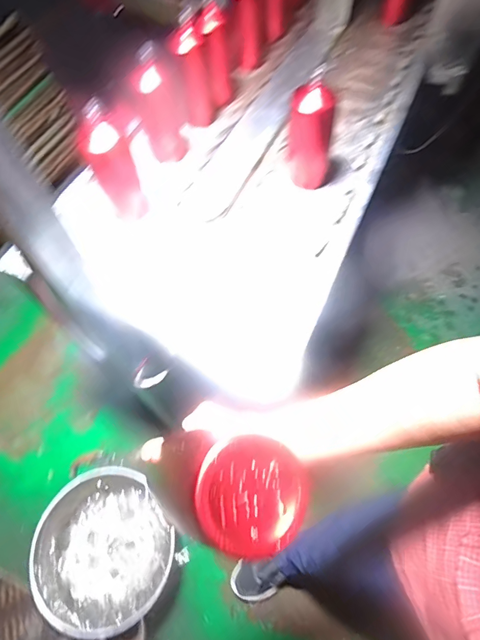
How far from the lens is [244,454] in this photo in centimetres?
24.8

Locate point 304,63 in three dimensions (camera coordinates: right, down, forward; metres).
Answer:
(0.157, -0.620, 0.963)

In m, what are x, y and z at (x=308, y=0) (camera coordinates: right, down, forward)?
(0.186, -0.867, 1.080)

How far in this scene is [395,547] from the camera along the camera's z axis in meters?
0.56

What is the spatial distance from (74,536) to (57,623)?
6.61 inches

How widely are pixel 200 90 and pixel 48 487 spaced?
1.11 m

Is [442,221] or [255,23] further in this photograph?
[442,221]

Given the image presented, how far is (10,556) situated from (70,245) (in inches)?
45.88

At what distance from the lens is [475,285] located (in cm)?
139.7

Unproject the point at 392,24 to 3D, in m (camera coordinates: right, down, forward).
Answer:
(0.405, -0.787, 1.060)

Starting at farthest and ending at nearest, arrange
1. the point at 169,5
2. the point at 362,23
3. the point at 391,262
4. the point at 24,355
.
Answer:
the point at 391,262 > the point at 24,355 > the point at 169,5 > the point at 362,23

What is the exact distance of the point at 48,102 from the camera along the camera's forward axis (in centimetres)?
148.8

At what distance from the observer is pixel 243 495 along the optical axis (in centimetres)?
24.0

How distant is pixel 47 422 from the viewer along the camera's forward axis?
50.14 inches

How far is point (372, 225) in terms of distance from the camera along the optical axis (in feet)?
4.87

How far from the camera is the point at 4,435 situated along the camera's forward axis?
4.001 feet

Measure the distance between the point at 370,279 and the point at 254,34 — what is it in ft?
2.78

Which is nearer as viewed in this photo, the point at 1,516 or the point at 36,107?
the point at 1,516

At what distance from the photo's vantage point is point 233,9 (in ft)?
2.85

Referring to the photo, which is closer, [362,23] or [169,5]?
[362,23]

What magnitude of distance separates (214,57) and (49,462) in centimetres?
116.1

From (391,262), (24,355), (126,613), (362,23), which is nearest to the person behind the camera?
(126,613)

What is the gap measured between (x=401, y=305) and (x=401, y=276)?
14.5 centimetres
